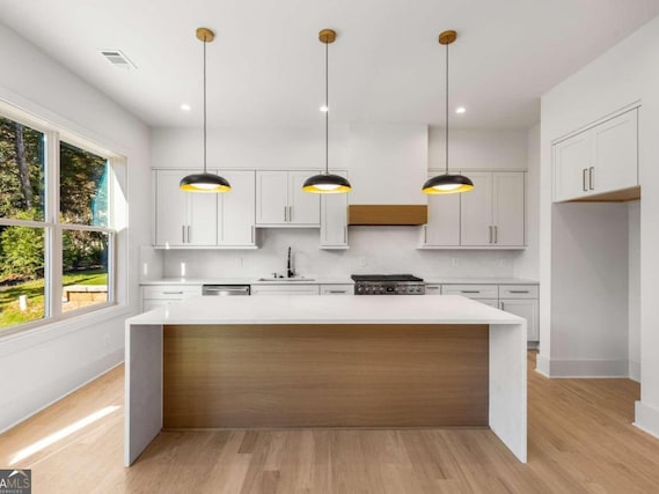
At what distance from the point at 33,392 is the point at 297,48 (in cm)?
329

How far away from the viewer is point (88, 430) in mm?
2237

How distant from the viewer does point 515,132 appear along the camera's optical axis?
4357 mm

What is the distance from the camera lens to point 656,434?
2.20m

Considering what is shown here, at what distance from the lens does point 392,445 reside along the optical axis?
2071mm

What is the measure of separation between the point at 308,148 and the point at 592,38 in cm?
292

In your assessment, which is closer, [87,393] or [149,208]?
[87,393]

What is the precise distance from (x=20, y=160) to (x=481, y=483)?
12.5ft

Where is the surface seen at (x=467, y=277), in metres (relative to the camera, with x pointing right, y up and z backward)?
(1.91, -0.42, -4.60)

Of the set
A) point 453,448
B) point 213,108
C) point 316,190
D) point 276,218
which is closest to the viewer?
point 453,448

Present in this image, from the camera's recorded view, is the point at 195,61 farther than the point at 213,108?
No

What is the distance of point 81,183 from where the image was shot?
3.23 m

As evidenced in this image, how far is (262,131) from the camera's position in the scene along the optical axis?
14.2 feet

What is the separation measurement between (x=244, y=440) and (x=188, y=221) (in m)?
2.95

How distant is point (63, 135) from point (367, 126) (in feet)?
10.4

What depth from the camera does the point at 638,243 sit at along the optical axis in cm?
318

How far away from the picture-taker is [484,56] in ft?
8.80

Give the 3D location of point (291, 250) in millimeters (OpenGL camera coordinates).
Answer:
(-534, -48, -4607)

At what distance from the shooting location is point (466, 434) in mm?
2206

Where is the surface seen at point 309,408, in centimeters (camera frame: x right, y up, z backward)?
(-14, -111, -227)

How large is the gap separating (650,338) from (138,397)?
11.0 ft

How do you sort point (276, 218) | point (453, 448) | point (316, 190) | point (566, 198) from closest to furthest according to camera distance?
point (453, 448), point (316, 190), point (566, 198), point (276, 218)

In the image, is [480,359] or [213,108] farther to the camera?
[213,108]
